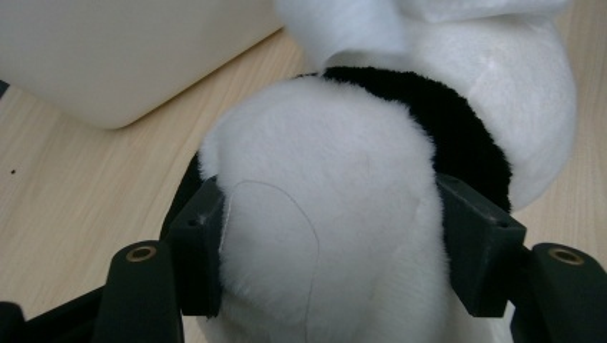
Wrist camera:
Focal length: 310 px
[request] How much distance separates the camera from the plush at (322,215)? Use cm.
[reply] 7.9
[request] closer to camera: point (357,190) or point (142,145)?
[reply] point (357,190)
[request] What is the Euclidean distance between point (397,173) and the plush at (322,215)? Use cm.
[reply] 2.3
[request] Quick one: depth of point (221,273)? Use cm.
[reply] 7.9
[request] For this image, determine the depth of point (289,162). Use cm.
[reply] 8.4
[request] How far is it from point (255,322) over to point (357,190)? Use cm.
[reply] 4.2
[request] What depth does the camera see point (397,173) at? Use cm.
[reply] 8.3
